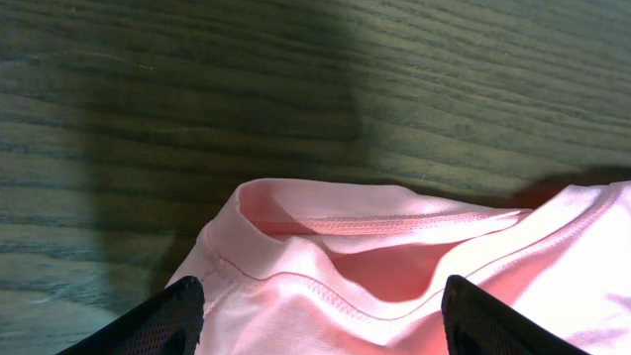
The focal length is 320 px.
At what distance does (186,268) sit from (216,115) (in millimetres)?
56

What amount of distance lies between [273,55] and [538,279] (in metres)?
0.162

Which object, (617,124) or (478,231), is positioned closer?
(478,231)

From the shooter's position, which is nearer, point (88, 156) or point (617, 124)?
point (88, 156)

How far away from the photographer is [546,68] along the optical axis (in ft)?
0.550

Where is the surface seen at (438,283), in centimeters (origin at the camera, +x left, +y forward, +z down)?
(-5.5, 14.4, 4.8)

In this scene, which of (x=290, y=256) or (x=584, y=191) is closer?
(x=290, y=256)

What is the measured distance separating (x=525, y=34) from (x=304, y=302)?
169 millimetres

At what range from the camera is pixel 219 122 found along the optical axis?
0.119 m

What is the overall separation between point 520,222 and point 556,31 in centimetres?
10.4

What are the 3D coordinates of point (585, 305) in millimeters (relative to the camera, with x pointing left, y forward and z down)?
(-148, 173, 70)

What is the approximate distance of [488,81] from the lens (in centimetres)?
15.7

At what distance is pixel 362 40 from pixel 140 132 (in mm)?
94

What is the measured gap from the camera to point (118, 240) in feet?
0.368

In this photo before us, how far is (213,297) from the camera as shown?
0.114 m

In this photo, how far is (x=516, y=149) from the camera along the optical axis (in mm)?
165

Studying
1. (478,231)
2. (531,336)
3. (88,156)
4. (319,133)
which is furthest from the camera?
(478,231)

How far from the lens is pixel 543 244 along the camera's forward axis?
0.522ft

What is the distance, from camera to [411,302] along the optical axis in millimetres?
138

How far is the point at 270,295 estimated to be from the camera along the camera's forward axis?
12.0cm

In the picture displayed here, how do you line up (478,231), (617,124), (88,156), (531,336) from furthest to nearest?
(617,124) > (478,231) > (88,156) > (531,336)

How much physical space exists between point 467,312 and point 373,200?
2.49 inches

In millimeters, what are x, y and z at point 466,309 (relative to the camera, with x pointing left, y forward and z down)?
(-38, 81, 34)
